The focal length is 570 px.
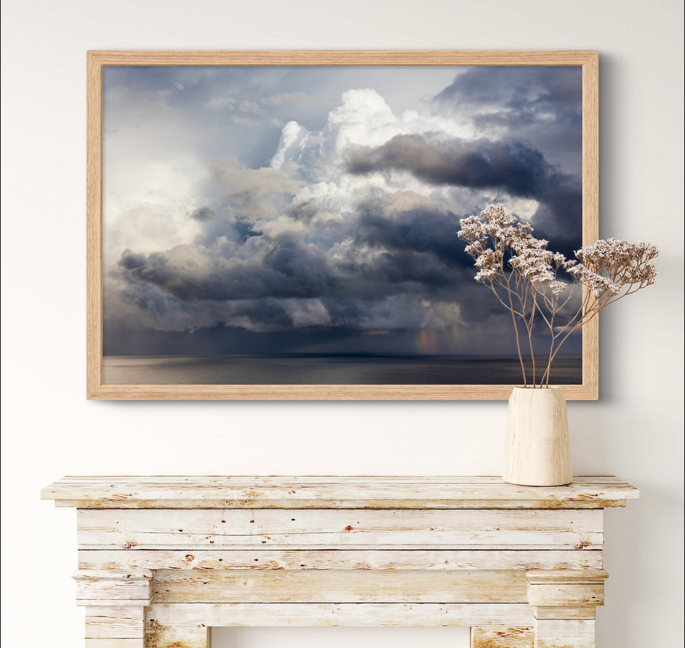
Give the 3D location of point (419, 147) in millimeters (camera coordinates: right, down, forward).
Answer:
(188, -433, 1391)

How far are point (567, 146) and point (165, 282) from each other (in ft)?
3.40

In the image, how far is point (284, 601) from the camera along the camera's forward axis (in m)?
1.31

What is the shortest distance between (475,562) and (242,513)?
1.76 feet

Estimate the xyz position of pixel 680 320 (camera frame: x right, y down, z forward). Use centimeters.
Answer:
(83, -1, 140)

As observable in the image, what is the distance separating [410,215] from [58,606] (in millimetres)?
1285

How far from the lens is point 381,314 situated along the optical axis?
1381 mm

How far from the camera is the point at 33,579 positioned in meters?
1.38

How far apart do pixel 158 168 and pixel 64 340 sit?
483 millimetres

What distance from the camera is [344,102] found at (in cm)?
139

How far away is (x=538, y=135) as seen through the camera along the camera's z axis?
139 centimetres

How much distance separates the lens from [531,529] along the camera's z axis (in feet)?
4.15

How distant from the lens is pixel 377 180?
54.6 inches

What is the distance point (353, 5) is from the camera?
1.40 meters

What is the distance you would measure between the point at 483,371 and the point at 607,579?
574 mm

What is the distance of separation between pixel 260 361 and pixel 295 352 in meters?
0.09

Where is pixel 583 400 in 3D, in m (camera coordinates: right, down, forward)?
(0.58, 0.18, 1.37)

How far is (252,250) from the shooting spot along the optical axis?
4.53ft
